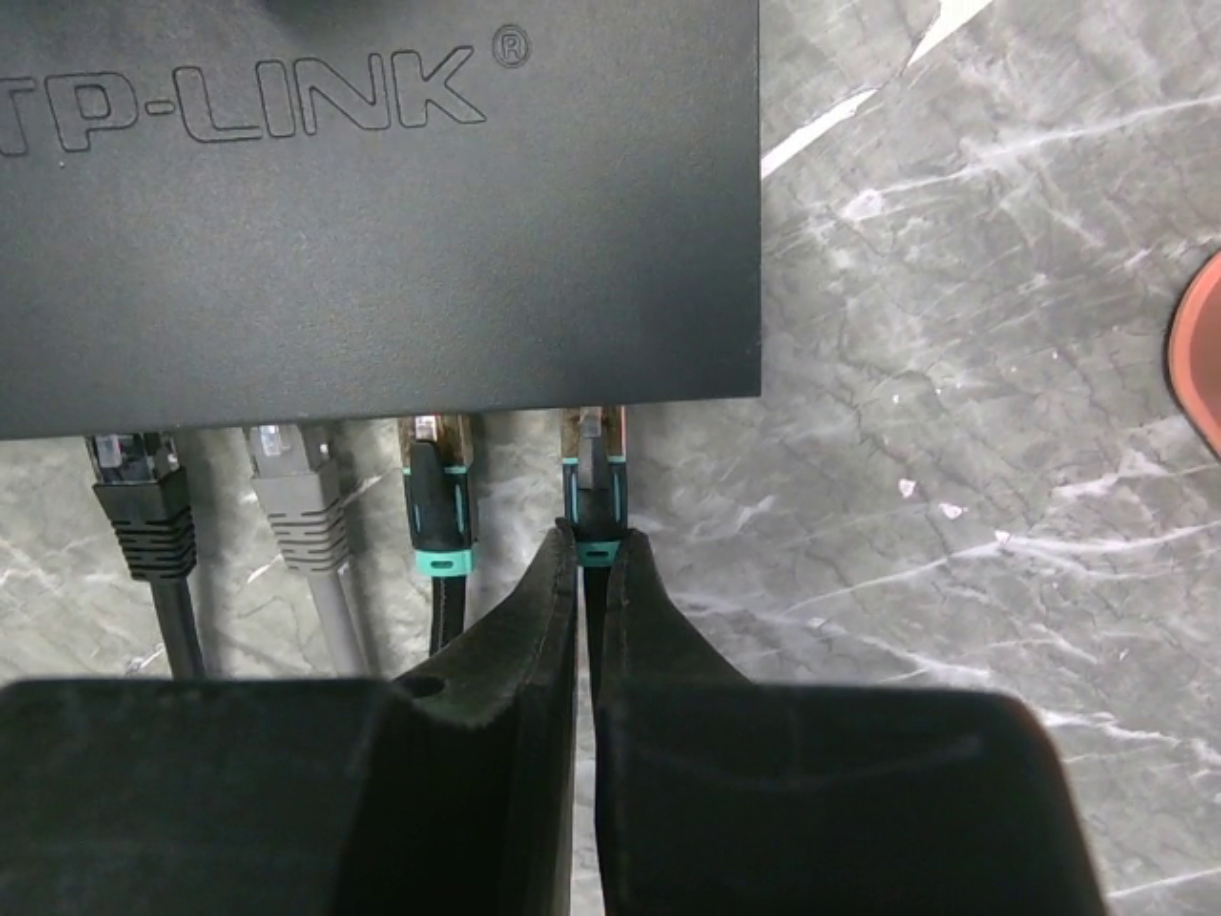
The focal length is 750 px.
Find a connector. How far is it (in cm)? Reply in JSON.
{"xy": [592, 430], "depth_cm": 13.2}
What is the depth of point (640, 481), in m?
0.154
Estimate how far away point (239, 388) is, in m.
0.121
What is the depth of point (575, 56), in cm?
11.0
